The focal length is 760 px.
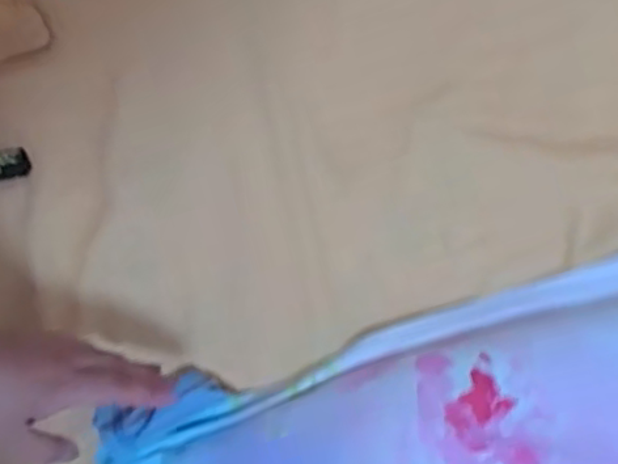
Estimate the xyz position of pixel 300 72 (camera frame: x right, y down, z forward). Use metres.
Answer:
(-0.008, -0.144, 0.678)

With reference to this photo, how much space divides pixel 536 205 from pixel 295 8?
0.278 metres

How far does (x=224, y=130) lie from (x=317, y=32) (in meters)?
0.125

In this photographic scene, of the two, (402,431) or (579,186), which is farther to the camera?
(579,186)

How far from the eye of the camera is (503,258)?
674 millimetres

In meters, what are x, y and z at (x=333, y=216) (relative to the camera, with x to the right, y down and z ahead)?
(0.021, -0.014, 0.665)

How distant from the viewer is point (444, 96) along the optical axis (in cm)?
67.7

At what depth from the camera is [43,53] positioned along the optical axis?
2.118ft

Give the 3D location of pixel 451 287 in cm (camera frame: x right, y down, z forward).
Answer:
(12.2, 4.7, 66.7)

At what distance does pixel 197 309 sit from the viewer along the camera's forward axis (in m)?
0.643

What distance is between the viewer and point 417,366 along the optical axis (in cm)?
62.8

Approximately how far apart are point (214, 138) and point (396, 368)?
0.813 feet

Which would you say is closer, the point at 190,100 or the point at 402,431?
the point at 402,431

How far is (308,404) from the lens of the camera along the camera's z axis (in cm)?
61.9

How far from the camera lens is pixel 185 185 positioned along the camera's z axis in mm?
654

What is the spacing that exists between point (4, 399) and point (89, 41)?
1.057 ft

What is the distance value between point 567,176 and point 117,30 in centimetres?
42.0

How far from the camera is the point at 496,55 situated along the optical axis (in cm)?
67.9

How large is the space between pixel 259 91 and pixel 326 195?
0.366 feet

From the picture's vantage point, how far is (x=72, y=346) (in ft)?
1.794
